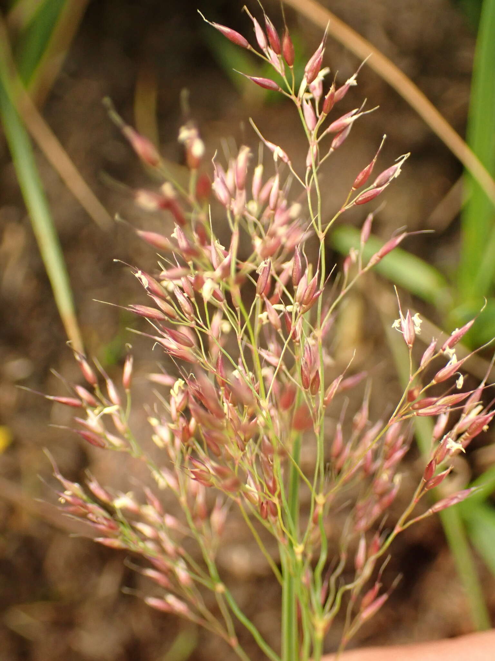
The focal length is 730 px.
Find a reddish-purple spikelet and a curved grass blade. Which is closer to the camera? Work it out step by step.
Reddish-purple spikelet: at (451, 500), depth ≈ 6.0 cm
Curved grass blade: at (397, 266), depth ≈ 10.9 cm
Compare the depths: 6.0 < 10.9
Answer: reddish-purple spikelet
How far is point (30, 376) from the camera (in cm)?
12.3
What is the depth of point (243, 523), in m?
0.111
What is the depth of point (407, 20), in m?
0.113
